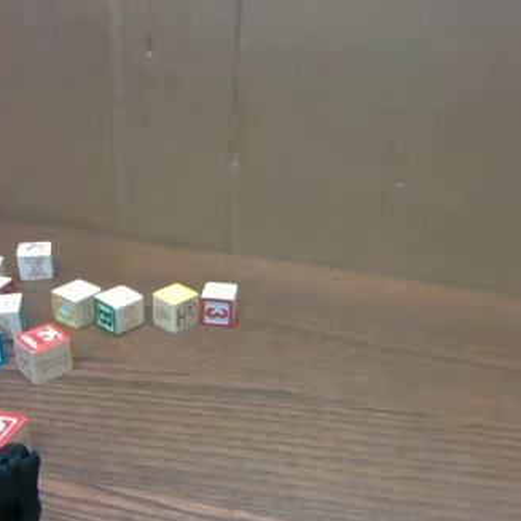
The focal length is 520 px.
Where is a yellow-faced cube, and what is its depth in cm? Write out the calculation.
Pixel: (177, 300)
Endpoints: (176, 284), (176, 332)
Apparent span = 332 - 284 = 48 px
Actual span ≈ 4.4 cm
Distance = focal length * actual span / apparent span = 520 * 4.4 / 48 = 47.7 cm
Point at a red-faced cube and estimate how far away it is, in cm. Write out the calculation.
Pixel: (42, 348)
Endpoints: (17, 363), (69, 343)
Apparent span = sqrt((69 - 17)^2 + (363 - 343)^2) = 56 px
Actual span ≈ 4.1 cm
Distance = focal length * actual span / apparent span = 520 * 4.1 / 56 = 38.1 cm
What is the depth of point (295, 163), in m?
0.584
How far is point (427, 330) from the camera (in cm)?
51.9
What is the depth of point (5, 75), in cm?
59.9
